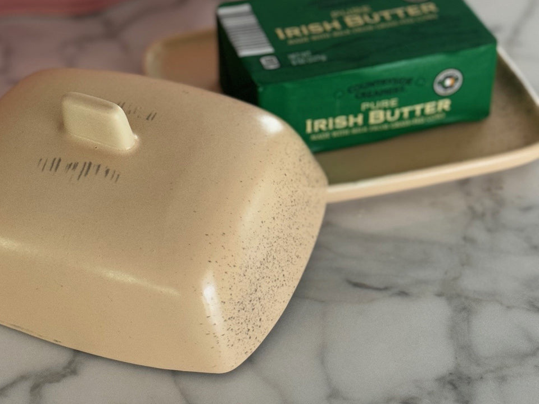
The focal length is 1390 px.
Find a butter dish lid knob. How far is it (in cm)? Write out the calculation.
Pixel: (96, 121)
Edge pixels: (62, 102), (135, 143)
Apparent size = √((135 - 62)² + (143 - 102)²) = 84 px
Actual size ≈ 3.2 cm
Distance from the camera = focal length · actual size / apparent size = 1390 · 3.2 / 84 = 53.0 cm
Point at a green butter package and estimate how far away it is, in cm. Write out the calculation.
Pixel: (360, 59)
Edge pixels: (220, 56), (495, 62)
Apparent size = √((495 - 220)² + (62 - 56)²) = 275 px
Actual size ≈ 11.8 cm
Distance from the camera = focal length · actual size / apparent size = 1390 · 11.8 / 275 = 59.6 cm
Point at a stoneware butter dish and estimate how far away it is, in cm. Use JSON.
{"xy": [126, 221], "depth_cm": 51.5}
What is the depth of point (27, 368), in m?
0.537
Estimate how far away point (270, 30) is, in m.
0.598
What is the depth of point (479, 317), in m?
0.550
